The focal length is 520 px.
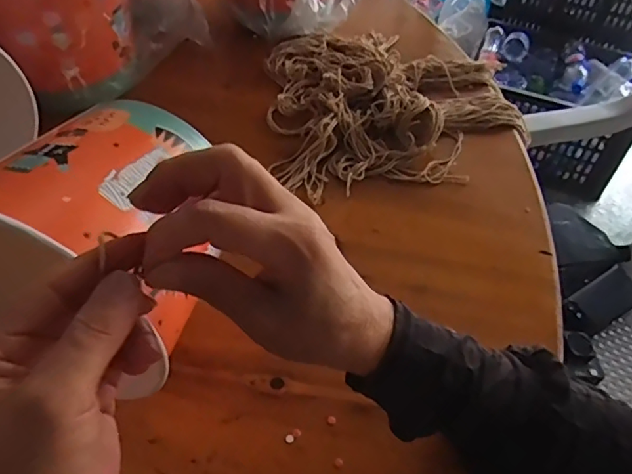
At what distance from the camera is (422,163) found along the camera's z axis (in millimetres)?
498

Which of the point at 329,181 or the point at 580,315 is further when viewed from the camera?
the point at 580,315

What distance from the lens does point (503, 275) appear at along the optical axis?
1.418 feet

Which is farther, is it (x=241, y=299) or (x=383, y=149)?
(x=383, y=149)

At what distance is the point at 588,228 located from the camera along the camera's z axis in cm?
87.4

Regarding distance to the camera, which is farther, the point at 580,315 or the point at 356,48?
the point at 580,315

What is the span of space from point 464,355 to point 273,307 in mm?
111

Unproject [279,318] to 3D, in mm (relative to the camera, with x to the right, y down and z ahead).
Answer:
(-16, 37, 238)

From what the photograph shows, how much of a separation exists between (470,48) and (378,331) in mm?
1541

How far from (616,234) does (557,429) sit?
54.28 inches

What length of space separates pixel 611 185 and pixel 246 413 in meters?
1.741

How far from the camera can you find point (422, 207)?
1.549ft

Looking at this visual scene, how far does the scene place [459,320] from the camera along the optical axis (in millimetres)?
408

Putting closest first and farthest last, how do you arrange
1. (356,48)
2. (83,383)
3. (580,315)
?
(83,383), (356,48), (580,315)

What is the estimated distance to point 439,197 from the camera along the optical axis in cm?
47.9

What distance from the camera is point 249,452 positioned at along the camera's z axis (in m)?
0.341

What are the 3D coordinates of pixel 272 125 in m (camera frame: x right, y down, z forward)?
(-0.044, -0.114, 0.538)

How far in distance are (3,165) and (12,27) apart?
0.243 meters

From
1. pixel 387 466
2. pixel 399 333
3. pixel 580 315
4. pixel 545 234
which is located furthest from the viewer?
pixel 580 315

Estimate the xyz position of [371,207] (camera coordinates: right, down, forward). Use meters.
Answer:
(0.051, -0.027, 0.473)

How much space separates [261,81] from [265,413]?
1.205ft

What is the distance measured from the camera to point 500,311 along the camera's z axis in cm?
41.4

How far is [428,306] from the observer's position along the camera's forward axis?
1.350 ft
